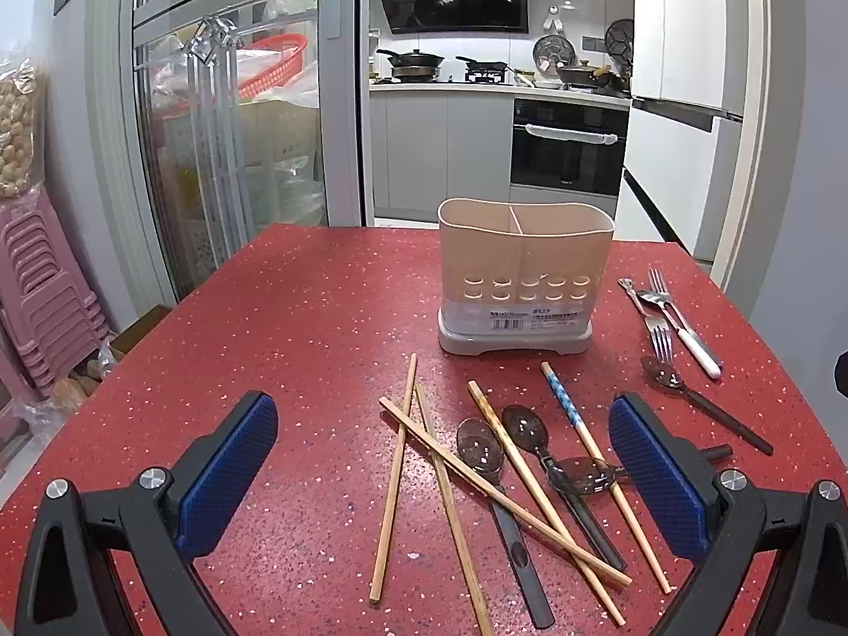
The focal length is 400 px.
From the image, the width of the beige two-compartment utensil holder is estimated at 14.6 cm.
Out of the blue-patterned chopstick and the red speckled table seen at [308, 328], the one further from the camera is the red speckled table.
The white-handled spoon sits 40.6 cm from the camera.
In the real scene, the red speckled table and the white-handled spoon seen at [670, 322] are separated by 41.1 cm, point to point.
The z-distance from the camera to the beige two-compartment utensil holder is 33.0 cm.
